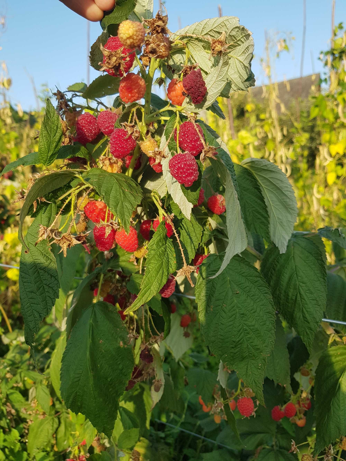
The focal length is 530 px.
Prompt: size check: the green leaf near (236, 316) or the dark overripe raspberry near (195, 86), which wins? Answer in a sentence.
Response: The bigger of the two, the green leaf near (236, 316) or the dark overripe raspberry near (195, 86), is the green leaf.

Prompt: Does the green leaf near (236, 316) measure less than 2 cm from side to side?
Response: nope

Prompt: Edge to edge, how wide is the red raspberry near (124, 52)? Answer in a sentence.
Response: The physical width of the red raspberry near (124, 52) comes out to 1.9 cm.

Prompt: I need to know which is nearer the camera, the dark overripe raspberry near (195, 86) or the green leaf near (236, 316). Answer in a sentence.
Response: Of the dark overripe raspberry near (195, 86) and the green leaf near (236, 316), the camera is closer to the dark overripe raspberry.

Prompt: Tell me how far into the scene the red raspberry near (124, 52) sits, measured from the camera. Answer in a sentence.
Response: Looking through the camera, the red raspberry near (124, 52) is about 31.2 cm away.

